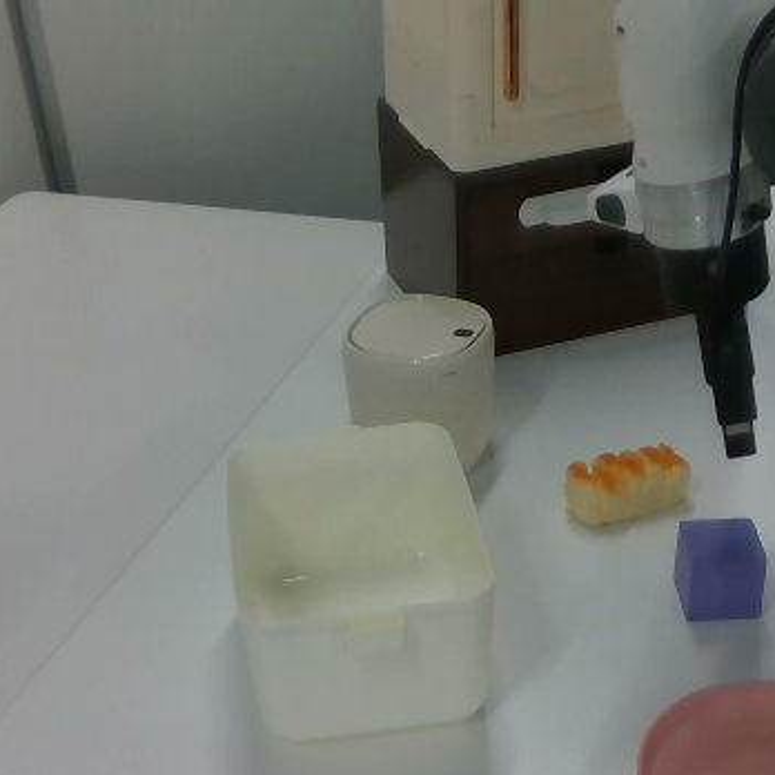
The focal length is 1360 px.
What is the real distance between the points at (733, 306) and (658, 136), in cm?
13.5
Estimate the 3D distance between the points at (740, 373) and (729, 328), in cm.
3.7
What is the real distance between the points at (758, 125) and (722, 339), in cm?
19.1
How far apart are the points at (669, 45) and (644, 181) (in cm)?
9.7
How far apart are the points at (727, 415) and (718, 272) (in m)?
0.100
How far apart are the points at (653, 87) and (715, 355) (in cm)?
18.6
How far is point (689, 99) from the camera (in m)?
0.853
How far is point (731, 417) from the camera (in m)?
0.956
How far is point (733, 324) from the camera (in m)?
0.951
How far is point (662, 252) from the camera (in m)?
0.950
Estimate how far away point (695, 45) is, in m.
0.835
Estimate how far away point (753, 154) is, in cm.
89.6
